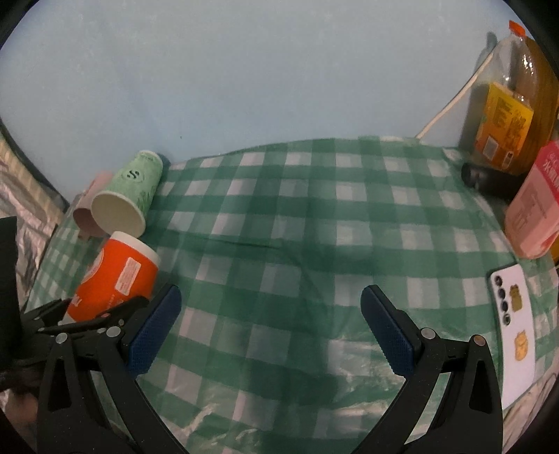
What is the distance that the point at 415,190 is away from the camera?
0.716 ft

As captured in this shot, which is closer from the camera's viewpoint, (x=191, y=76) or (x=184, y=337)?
(x=184, y=337)

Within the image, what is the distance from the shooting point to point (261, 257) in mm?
209

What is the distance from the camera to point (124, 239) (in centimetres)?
15.9

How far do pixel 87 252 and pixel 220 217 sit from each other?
0.840 ft

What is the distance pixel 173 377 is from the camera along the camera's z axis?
5.81 inches

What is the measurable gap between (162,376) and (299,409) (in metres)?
0.128

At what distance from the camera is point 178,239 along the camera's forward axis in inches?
9.57

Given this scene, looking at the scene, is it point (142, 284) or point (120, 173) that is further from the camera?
point (120, 173)

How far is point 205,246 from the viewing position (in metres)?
0.229

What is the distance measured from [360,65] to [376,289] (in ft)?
0.849

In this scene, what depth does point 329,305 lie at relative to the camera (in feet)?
0.551

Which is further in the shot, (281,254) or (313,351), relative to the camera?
(281,254)

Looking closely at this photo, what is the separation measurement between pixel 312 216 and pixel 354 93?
0.583 ft

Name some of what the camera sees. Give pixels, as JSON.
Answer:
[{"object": "yellow drink bottle", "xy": [507, 105]}, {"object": "white phone", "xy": [514, 332]}, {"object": "pink carton", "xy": [535, 206]}]

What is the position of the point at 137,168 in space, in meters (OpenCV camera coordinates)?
(-0.187, -0.081, 0.253)

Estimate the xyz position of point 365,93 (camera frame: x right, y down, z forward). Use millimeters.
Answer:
(125, -177, 226)

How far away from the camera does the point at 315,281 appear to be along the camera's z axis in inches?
7.22
